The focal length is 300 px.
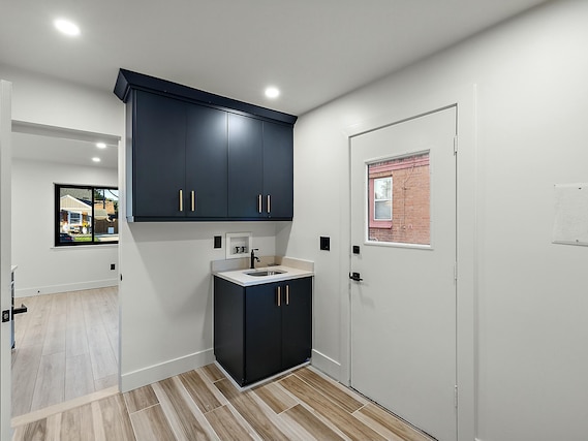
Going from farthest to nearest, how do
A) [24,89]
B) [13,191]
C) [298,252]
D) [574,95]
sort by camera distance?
[13,191] → [298,252] → [24,89] → [574,95]

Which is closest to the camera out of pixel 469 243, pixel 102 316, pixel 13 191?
pixel 469 243

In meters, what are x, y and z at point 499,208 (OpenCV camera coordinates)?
(1.12, -0.07, 1.61)

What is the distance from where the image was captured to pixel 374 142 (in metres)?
2.29

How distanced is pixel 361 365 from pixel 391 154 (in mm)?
1669

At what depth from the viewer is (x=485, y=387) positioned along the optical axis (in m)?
1.68

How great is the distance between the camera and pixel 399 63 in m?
2.05

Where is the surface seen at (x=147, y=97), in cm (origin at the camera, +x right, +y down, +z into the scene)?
(-111, -93, 228)

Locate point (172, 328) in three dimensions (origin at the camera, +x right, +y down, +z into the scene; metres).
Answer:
(-1.10, 0.98, 2.71)

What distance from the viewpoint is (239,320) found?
247 cm

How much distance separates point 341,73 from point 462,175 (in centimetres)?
113

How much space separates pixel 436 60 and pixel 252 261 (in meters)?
2.31

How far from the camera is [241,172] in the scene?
2.77 meters

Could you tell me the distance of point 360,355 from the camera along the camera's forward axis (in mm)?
2407

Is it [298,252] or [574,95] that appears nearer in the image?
[574,95]

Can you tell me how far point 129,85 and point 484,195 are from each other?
8.15 feet

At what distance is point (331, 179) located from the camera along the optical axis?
2.69 meters

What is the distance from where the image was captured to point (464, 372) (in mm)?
1746

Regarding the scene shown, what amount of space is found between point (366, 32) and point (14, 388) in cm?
376

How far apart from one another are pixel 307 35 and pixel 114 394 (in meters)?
2.99

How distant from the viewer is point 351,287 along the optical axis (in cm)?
247

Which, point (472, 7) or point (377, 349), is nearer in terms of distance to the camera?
point (472, 7)
